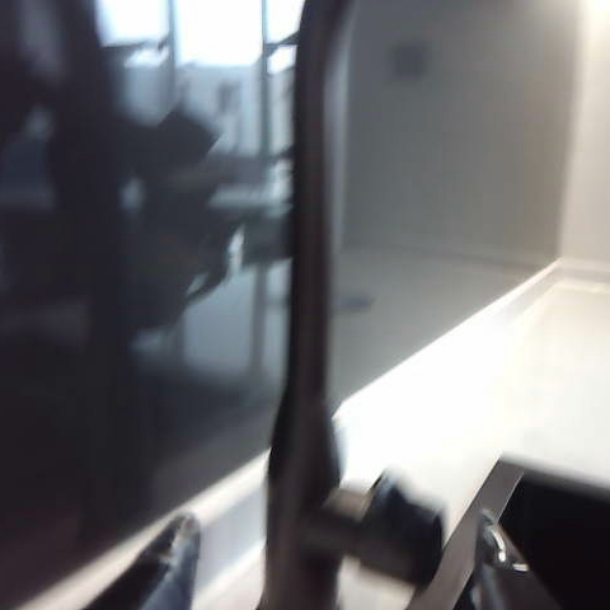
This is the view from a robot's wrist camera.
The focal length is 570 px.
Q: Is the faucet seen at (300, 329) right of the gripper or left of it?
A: Left.
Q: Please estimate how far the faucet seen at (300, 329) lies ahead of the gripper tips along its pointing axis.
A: I'd say 174 mm.
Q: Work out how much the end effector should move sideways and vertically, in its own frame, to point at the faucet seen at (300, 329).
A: It's 37 mm left and 66 mm down in the gripper's frame.
